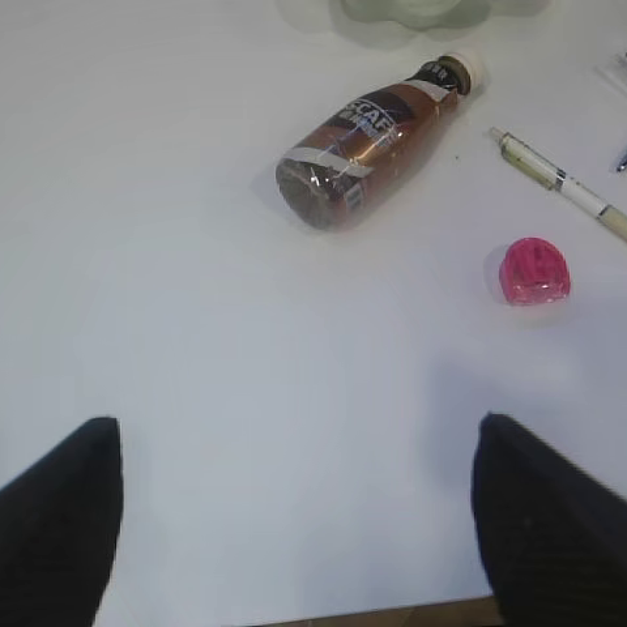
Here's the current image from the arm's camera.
Would you mind estimating how wide the bottle located at (331, 176) is?

5.5 cm.

Report the longest visible dimension of the bottle located at (331, 176).

16.8 cm.

